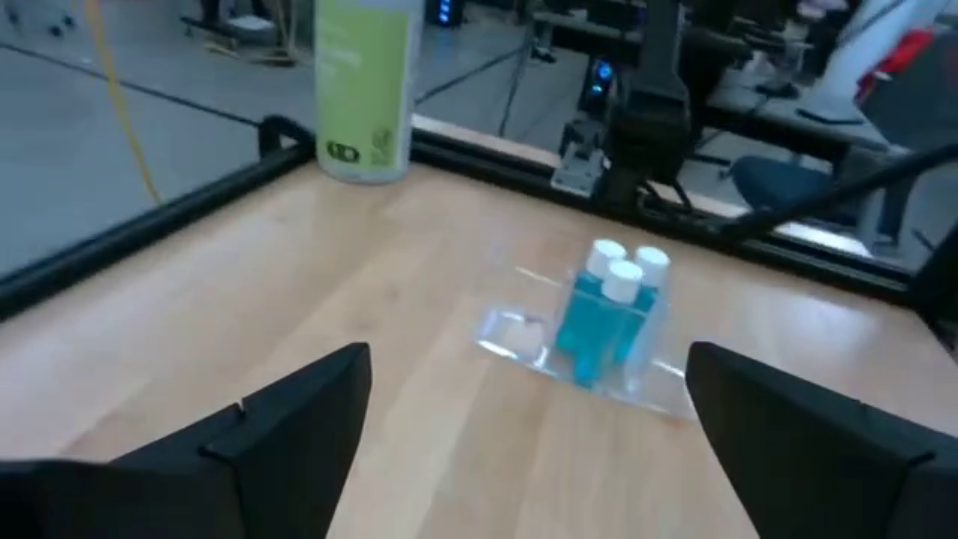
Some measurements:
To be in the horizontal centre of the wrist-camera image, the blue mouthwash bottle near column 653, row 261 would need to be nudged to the left.
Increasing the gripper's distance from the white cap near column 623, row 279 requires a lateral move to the left.
